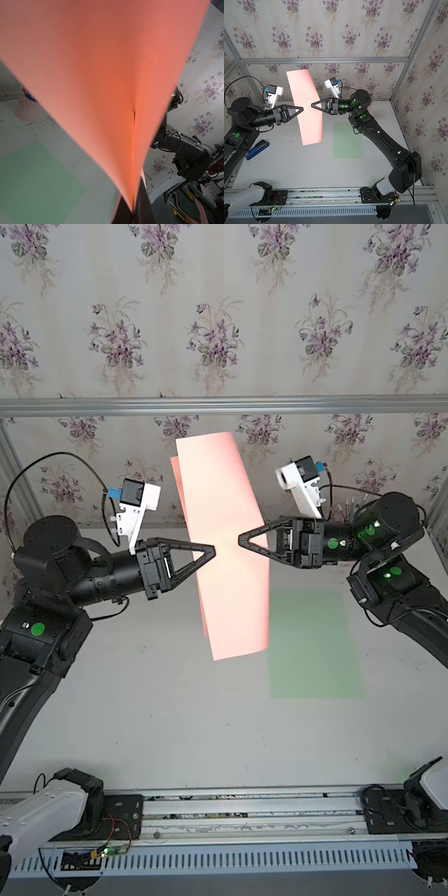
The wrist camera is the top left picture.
how far away is the pink cup seen at (28, 111) from the camera in this shot
Answer in a sentence. It's about 63.2 centimetres away.
The spot at (201, 109) vs the spot at (25, 203): is the first one nearer the camera? True or false? False
Where along the depth axis is the spot at (199, 175), counting from the camera? Tell me briefly. 40.8 centimetres or so.
